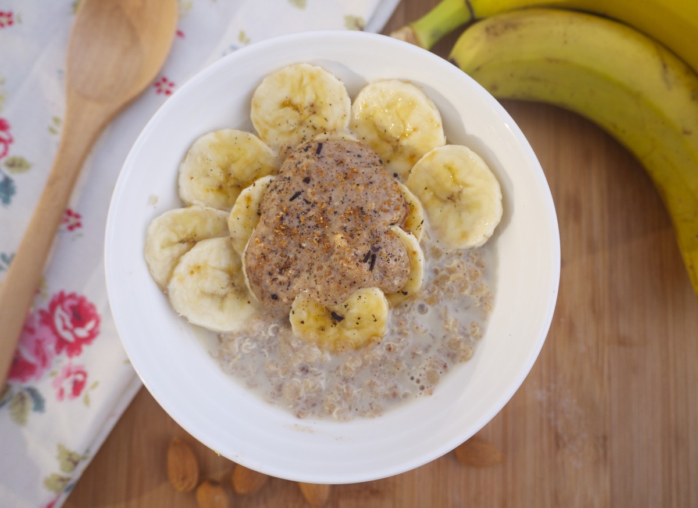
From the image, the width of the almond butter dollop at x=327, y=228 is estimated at 55 mm.
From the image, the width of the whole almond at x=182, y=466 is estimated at 12 mm.
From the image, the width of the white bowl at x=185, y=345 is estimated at 151 mm.
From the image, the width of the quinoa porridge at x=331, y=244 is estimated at 120 mm.
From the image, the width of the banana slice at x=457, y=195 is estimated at 36 mm.
